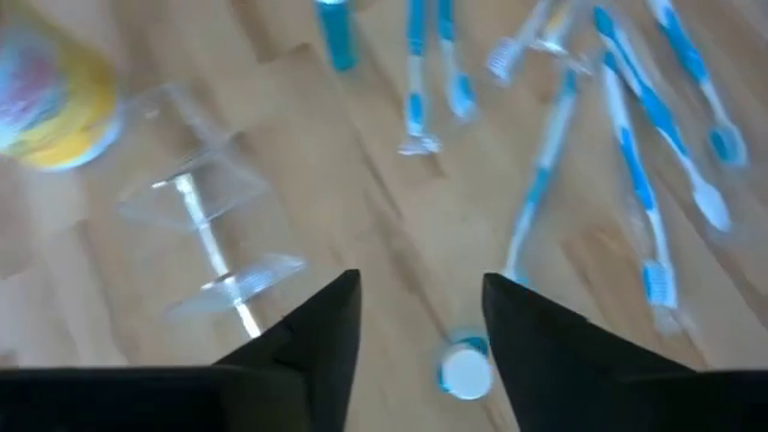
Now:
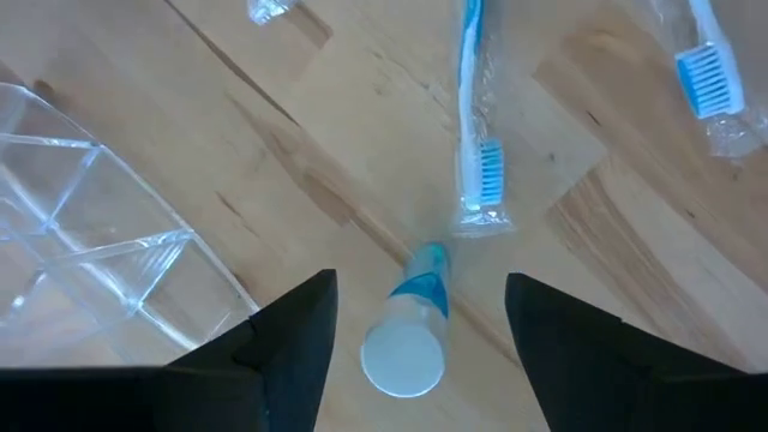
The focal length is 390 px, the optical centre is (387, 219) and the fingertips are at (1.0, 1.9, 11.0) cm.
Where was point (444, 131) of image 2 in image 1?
[496, 263]
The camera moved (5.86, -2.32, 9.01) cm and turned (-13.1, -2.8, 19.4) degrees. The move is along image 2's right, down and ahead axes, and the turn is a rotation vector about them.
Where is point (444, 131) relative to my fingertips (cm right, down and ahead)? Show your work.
Same point in image 1: (496, 263)
Lens distortion: small
With the camera's turn undone = (496, 263) rotated by (13.1, 2.8, -19.4) degrees = (511, 132)
Parallax in x = 511 − 444 = 67 px
Pixels from centre = 511 − 387 = 124 px
Depth = (focal length × move right − pixels from centre × move ahead) / parallax = (390 × 5.86 − 124 × 9.01) / 67 = (2285.4 − 1117.24) / 67 = 1168.16 / 67 = 17.4 cm
Right of the camera = (x − centre x) × depth / focal length = (444 − 387) × 17.4 / 390 = 2.5 cm
Down from the camera = (y − centre y) × depth / focal length = (131 − 219) × 17.4 / 390 = -3.9 cm
From the fingertips = (right, down, depth) − fingertips = (2.5, -3.9, 17.4) − (1.0, 1.9, 11.0) = (1.5, -5.8, 6.4) cm
Between the fingers? no
